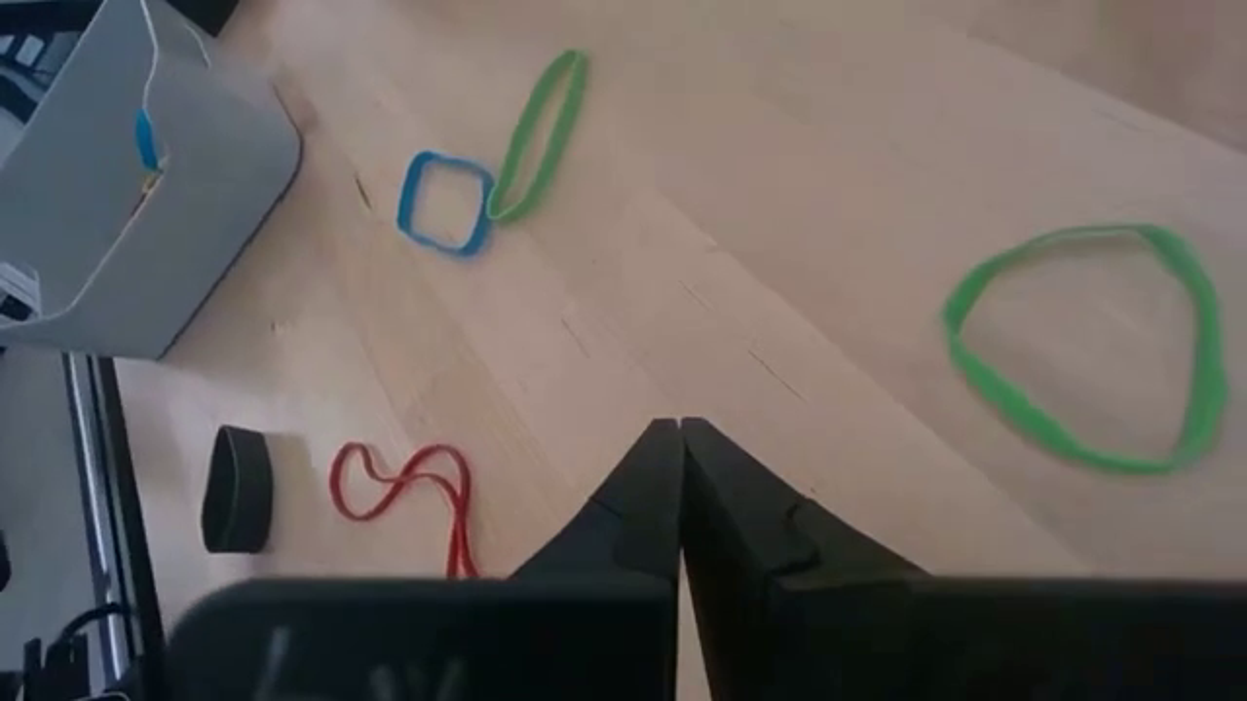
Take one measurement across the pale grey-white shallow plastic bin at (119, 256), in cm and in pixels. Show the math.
Actual size ≈ 18.6 cm
Edge pixels: (37, 343), (220, 55)
Apparent size = √((220 - 37)² + (343 - 55)²) = 341 px
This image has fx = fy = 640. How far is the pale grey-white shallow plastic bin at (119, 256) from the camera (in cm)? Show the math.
Depth = focal length · actual size / apparent size = 640 · 18.6 / 341 = 34.9 cm
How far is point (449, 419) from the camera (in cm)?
25.4
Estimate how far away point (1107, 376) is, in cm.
14.7
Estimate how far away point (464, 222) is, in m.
0.280
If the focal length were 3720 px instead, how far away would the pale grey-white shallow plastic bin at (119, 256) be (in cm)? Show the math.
Depth = focal length · actual size / apparent size = 3720 · 18.6 / 341 = 202.9 cm
